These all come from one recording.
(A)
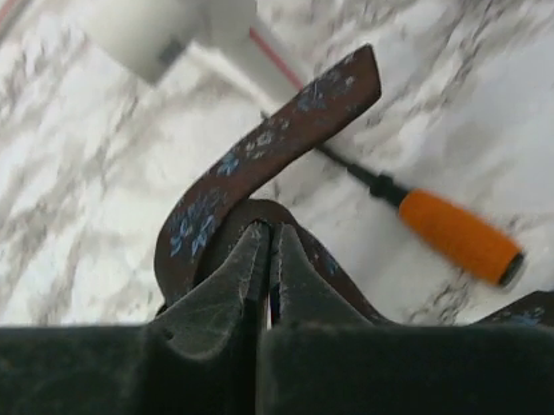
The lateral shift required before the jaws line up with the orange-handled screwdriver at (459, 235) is 8.7 cm right.
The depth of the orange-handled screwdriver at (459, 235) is 26.0 cm.
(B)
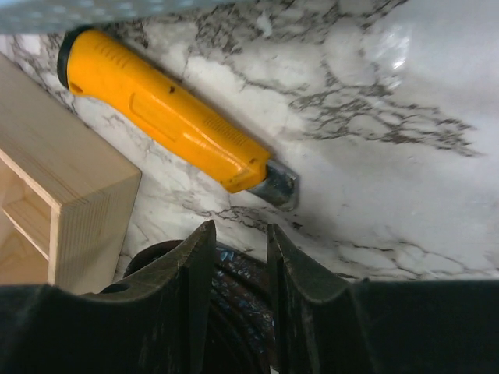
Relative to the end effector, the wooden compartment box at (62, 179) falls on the left.
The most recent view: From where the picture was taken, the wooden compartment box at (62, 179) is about 16.1 cm away.
